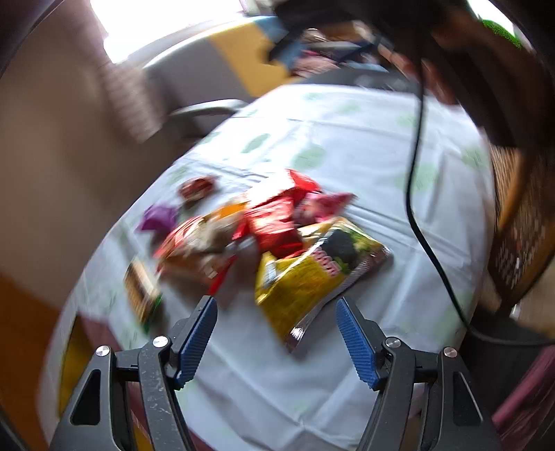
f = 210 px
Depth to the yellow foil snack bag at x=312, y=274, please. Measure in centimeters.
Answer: 15.9
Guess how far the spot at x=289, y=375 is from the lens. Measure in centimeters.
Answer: 14.6
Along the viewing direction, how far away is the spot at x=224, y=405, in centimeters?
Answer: 14.3
